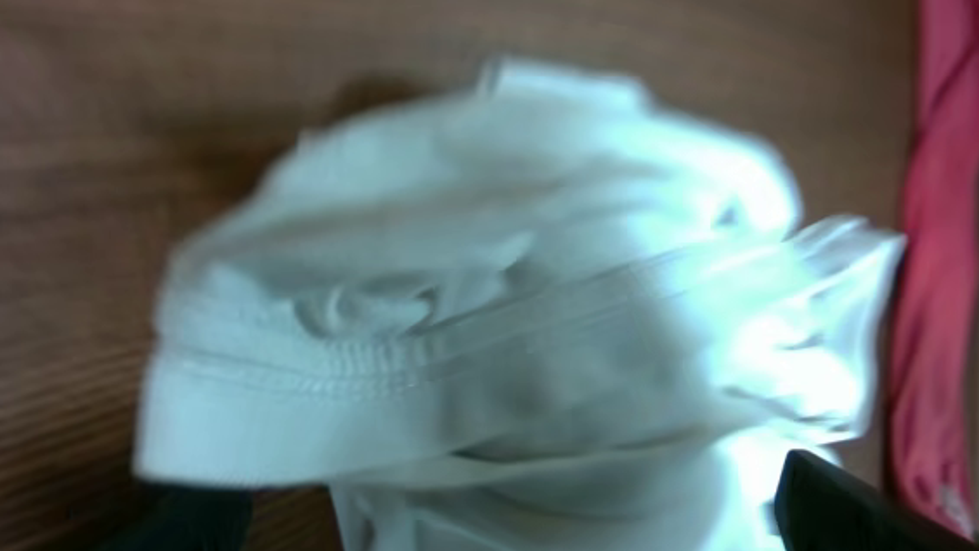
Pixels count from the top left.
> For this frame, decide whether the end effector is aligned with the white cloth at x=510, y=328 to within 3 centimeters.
yep
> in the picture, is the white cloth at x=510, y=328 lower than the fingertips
nope
